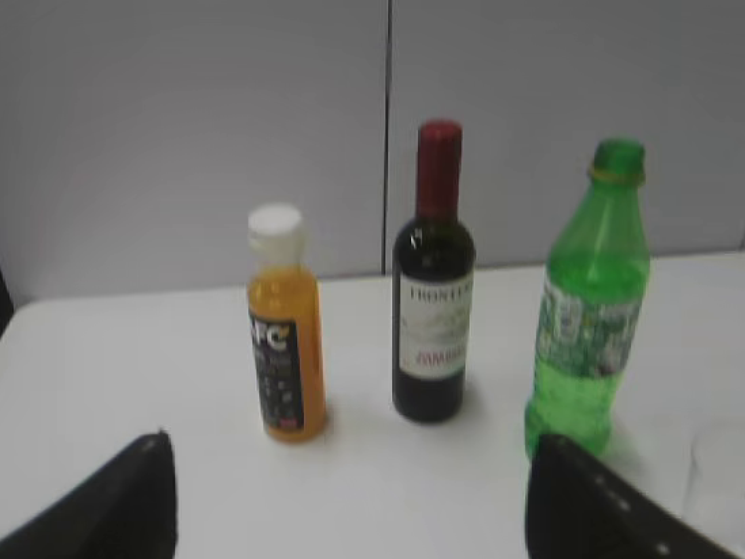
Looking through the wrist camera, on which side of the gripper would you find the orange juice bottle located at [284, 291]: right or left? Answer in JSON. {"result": "left"}
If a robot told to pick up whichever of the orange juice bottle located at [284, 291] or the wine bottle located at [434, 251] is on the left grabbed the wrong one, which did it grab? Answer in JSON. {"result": "the wine bottle"}
